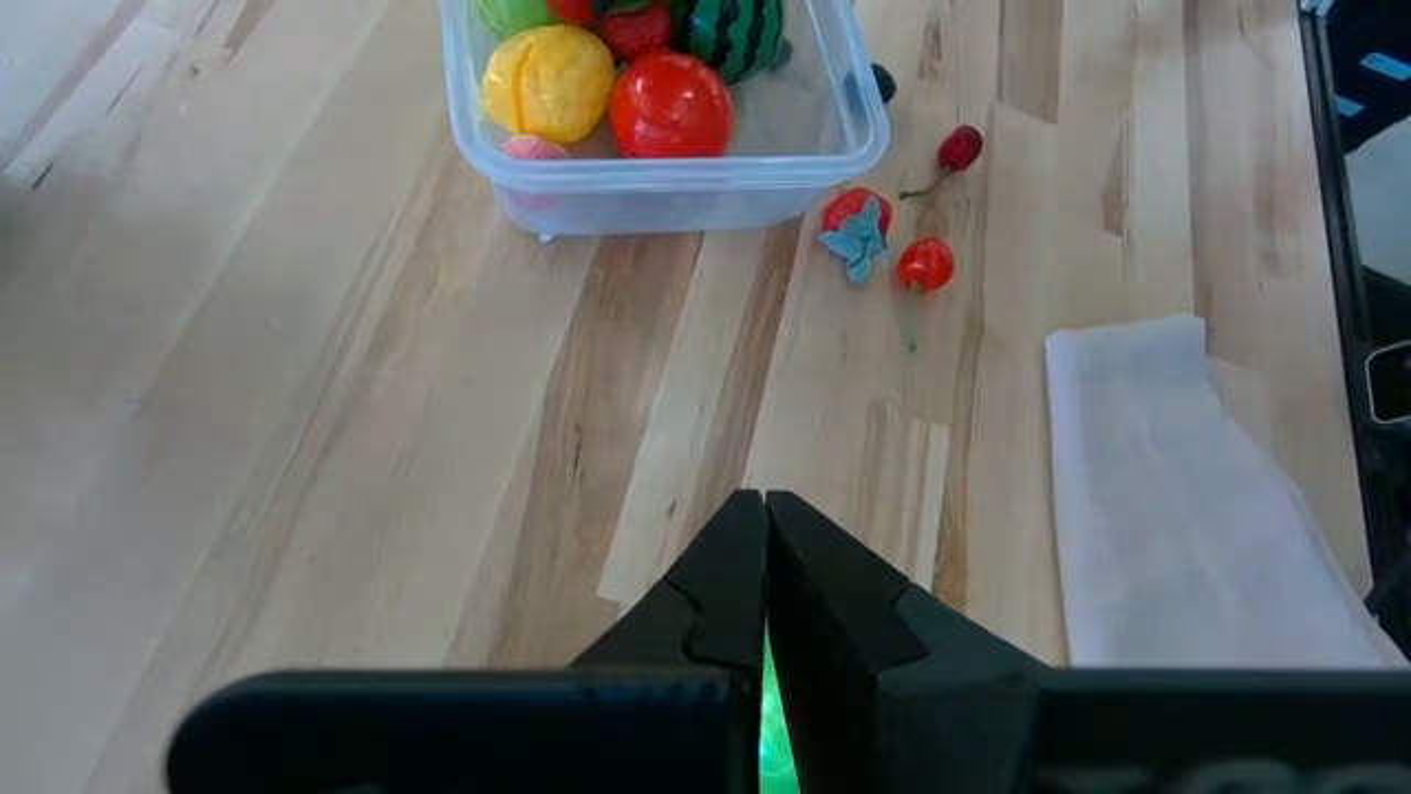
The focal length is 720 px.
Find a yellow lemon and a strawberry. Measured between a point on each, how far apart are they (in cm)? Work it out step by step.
Yellow lemon: pixel (545, 84), depth ≈ 30.6 cm
Strawberry: pixel (640, 40), depth ≈ 32.6 cm
Offset in the image plane ≈ 4.9 cm
Depth offset = 32.6 − 30.6 = 2.0 cm
Total distance = √(offset in the image plane² + depth offset²) = √(4.9² + 2.0²) = 5.3 cm
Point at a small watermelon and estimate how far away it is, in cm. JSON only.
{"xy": [737, 45], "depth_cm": 33.4}
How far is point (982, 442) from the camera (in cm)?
32.1
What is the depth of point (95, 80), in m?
0.287
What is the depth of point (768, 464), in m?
0.295
